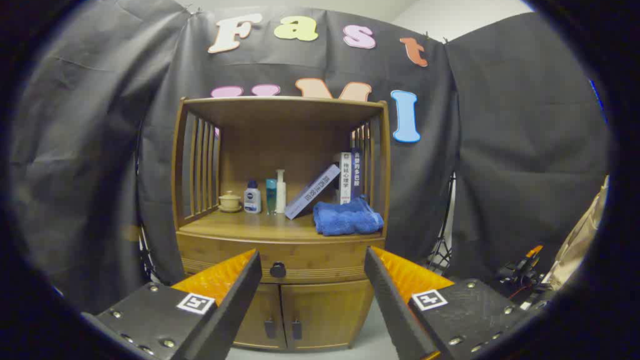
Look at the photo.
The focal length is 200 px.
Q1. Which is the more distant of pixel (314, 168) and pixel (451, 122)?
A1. Pixel (451, 122).

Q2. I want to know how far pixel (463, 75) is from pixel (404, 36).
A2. 502 mm.

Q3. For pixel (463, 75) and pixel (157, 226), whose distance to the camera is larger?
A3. Pixel (463, 75).

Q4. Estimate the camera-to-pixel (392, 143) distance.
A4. 939 mm.

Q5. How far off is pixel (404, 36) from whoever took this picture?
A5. 962 mm.

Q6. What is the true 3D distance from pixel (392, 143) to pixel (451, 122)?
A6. 488 mm.

